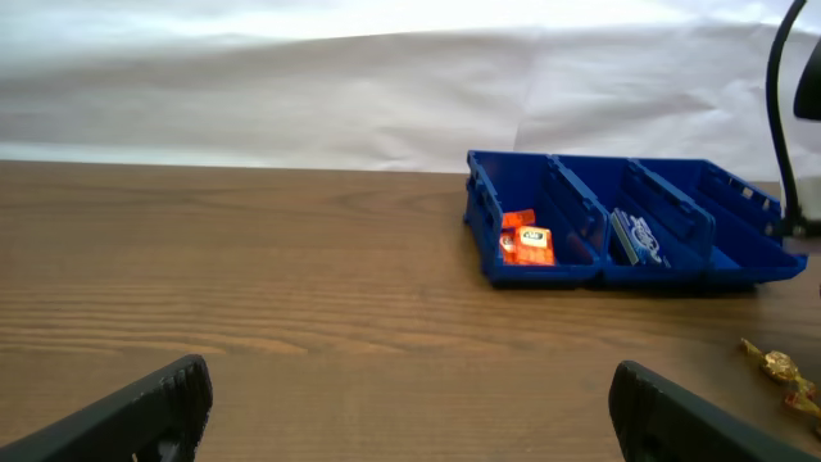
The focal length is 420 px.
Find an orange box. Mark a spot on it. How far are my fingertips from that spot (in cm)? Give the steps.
Where the fingertips would meet: pixel (403, 386), depth ~ 9.6 cm
Orange box: pixel (534, 239), depth ~ 41.3 cm
Ahead = object depth - fingertip depth = 41.3 - 9.6 = 31.7 cm
Right of the fingertips ~ 13.1 cm
Down from the fingertips ~ -2.9 cm
Straight-line distance = sqrt(ahead**2 + right**2 + down**2) = sqrt(31.7**2 + 13.1**2 + (-2.9)**2) = 34.4 cm
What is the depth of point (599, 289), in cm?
40.6
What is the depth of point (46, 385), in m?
0.28
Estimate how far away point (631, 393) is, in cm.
8.3
